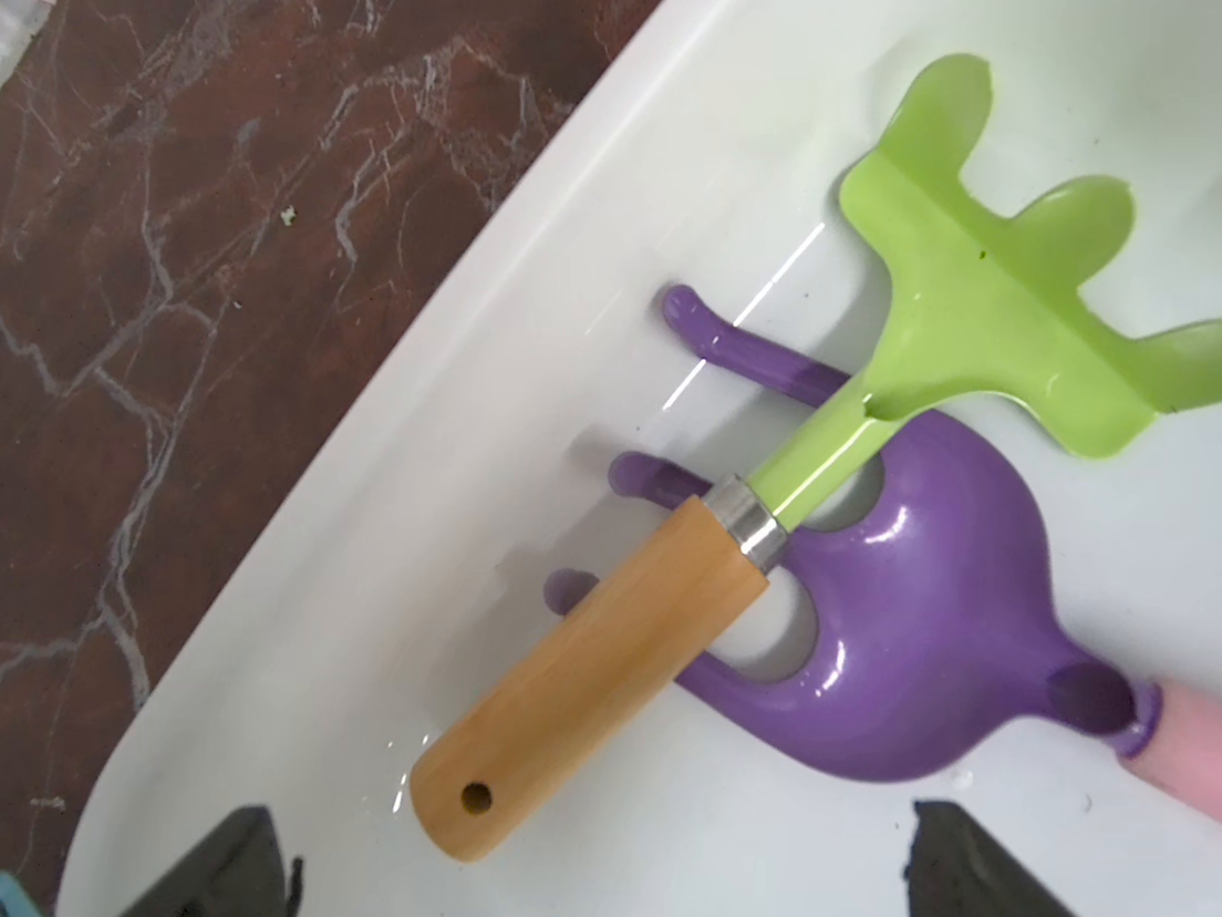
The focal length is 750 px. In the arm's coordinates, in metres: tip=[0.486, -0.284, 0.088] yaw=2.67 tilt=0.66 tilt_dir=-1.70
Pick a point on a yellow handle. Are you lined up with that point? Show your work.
Yellow handle: pixel (651, 616)
Where the gripper would land if lowered straight down: (673, 718)
Offset right in the picture ≈ 0.000 m
Offset up in the picture ≈ 0.022 m
Picture right, in the arm's axes = (cos(yaw), sin(yaw)) = (cos(2.67), sin(2.67)) = (-0.891, 0.454)
Picture up, in the arm's axes = (-sin(yaw), cos(yaw)) = (-0.454, -0.891)
Move = offset right × picture right + offset up × picture up = 0.000 × (-0.891, 0.454) + 0.022 × (-0.454, -0.891) = (-0.010, -0.020) m
Goal = tip + move = (0.486, -0.284) + (-0.010, -0.020) = (0.476, -0.304) m
Length of the move = √((-0.010)² + (-0.020)²) = 0.022 m
Lined up (within 0.02 m)? 0.022 ≥ 0.02, so no
